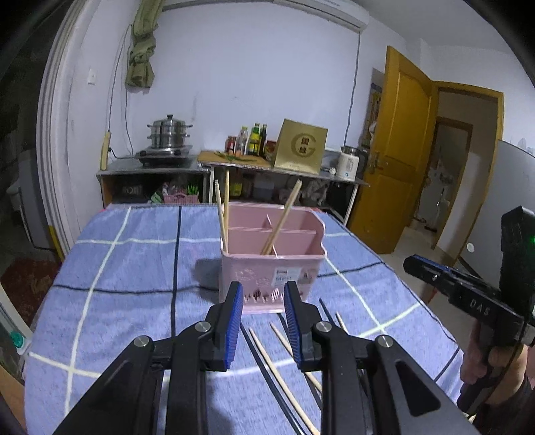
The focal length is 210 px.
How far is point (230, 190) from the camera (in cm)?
151.3
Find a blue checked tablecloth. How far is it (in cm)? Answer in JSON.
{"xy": [134, 261], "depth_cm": 34.5}
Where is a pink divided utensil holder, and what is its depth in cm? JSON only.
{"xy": [273, 264], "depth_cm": 26.5}
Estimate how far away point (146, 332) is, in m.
0.23
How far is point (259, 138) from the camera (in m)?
1.45
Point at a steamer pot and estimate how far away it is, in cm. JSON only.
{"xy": [169, 134], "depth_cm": 106.5}
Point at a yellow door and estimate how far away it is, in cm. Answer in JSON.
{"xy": [395, 151], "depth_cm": 134.8}
